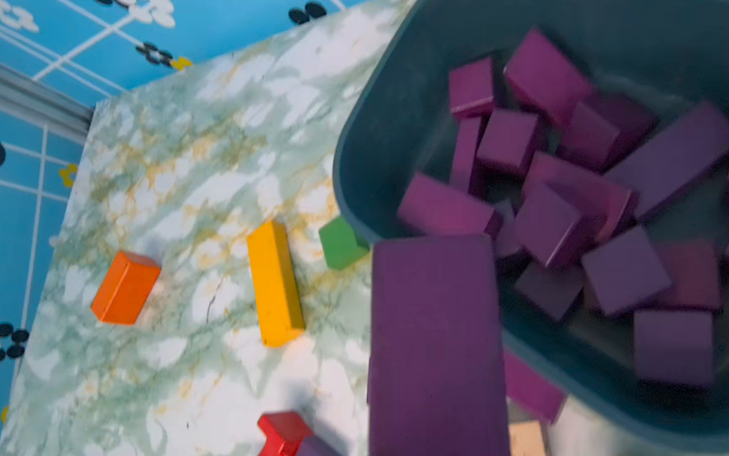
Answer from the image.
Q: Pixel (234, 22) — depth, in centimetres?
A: about 46.0 cm
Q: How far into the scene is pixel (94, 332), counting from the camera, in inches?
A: about 18.2 in
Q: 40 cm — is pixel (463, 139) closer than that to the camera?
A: yes
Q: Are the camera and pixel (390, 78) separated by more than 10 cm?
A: yes
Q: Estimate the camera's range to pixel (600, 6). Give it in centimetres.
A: about 19.9 cm
